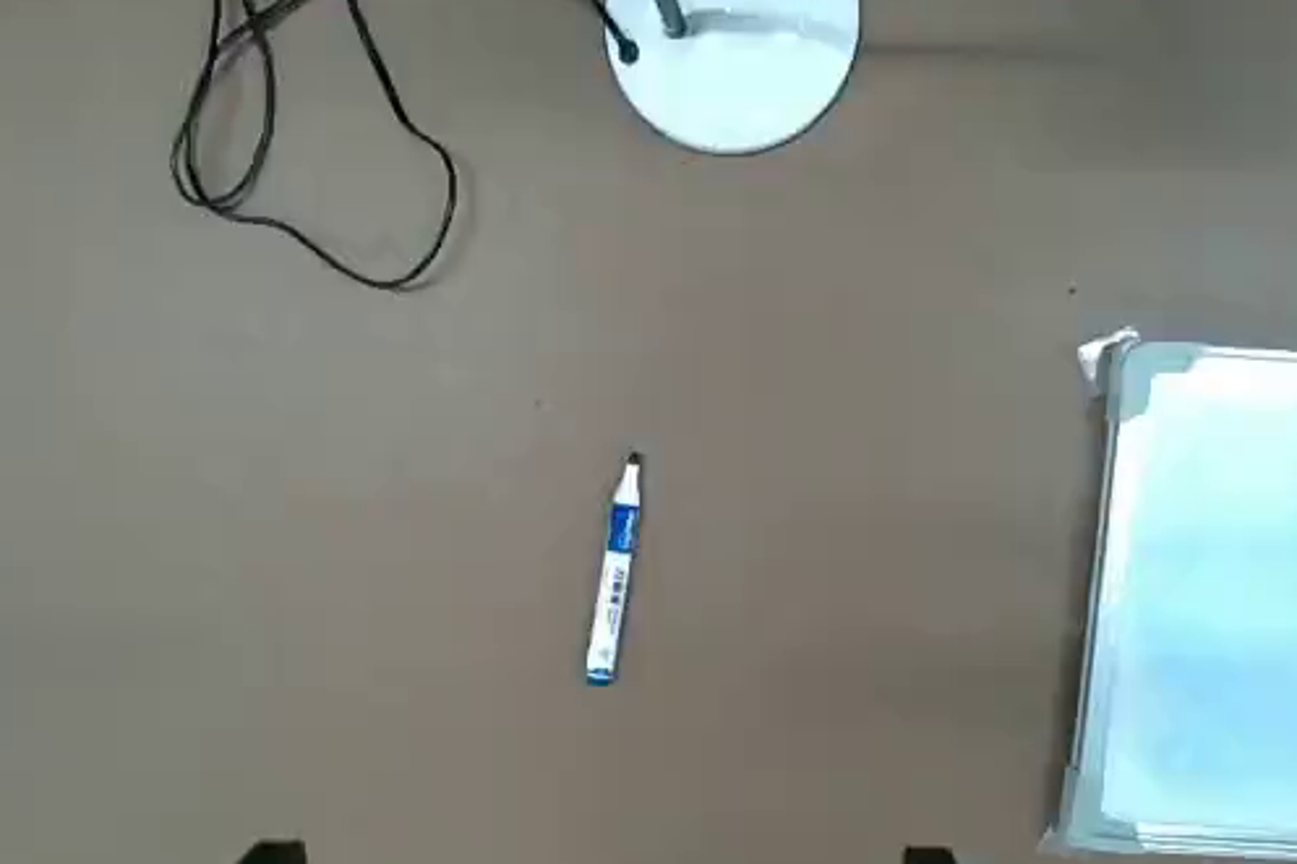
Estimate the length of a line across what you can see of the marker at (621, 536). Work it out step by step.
Physical size: about 13.6 cm
Edge pixels: (597, 685), (635, 453)
Size in the image = sqrt((635 - 597)^2 + (685 - 453)^2) = 235 px
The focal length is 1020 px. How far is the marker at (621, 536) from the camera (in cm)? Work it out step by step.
Distance = focal length * physical size / size in the image = 1020 * 13.6 / 235 = 59.0 cm
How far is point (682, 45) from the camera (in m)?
0.552
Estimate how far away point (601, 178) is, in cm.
57.4
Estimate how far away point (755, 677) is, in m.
0.600
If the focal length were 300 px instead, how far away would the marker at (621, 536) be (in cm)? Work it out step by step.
Distance = focal length * physical size / size in the image = 300 * 13.6 / 235 = 17.4 cm
